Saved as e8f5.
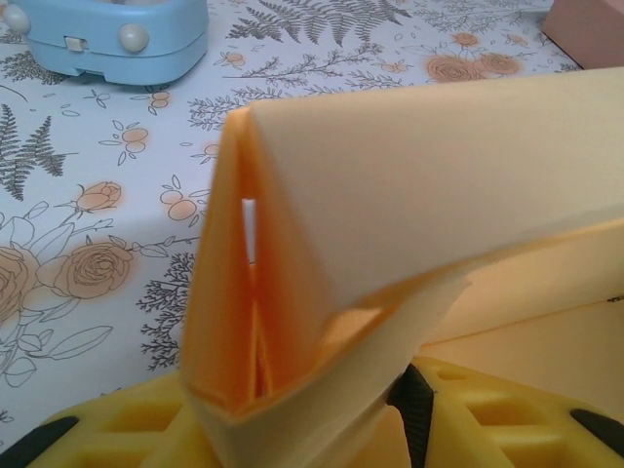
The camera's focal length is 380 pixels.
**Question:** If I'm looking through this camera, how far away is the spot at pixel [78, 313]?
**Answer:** Approx. 139 millimetres

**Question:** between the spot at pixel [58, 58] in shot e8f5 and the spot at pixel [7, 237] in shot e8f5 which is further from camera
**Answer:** The spot at pixel [58, 58] in shot e8f5

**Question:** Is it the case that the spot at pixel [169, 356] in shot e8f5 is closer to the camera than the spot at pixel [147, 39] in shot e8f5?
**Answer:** Yes

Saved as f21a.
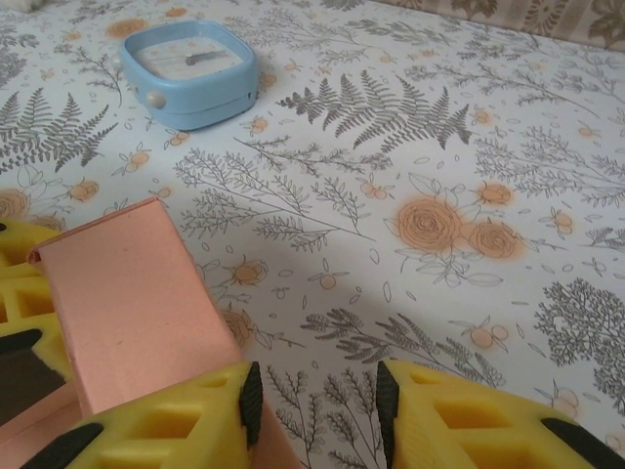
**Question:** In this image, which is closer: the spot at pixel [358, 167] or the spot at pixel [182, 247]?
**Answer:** The spot at pixel [182, 247]

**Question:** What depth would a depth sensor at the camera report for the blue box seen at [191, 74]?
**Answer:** Approx. 287 millimetres

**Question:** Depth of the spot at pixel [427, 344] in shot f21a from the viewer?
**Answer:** Approx. 204 millimetres

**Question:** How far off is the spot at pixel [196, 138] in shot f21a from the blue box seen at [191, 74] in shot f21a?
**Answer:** Approx. 47 millimetres

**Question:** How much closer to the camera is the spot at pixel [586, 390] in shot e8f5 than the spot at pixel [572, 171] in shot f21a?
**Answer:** 141 millimetres

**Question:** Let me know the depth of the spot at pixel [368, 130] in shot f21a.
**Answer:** Approx. 300 millimetres

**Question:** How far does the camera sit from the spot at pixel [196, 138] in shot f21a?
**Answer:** Approx. 297 millimetres

